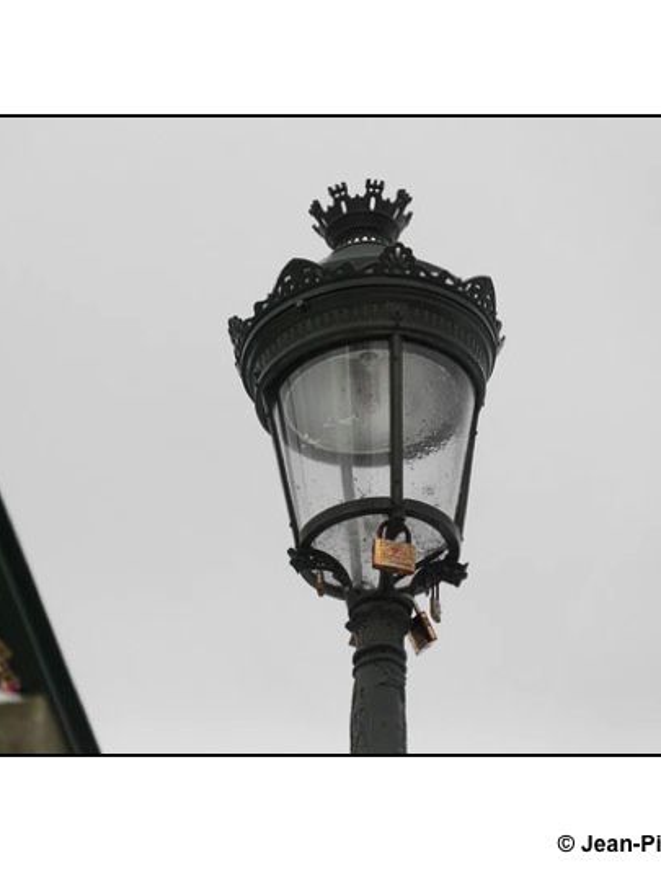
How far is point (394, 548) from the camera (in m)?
13.219
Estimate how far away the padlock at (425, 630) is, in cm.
1367.2
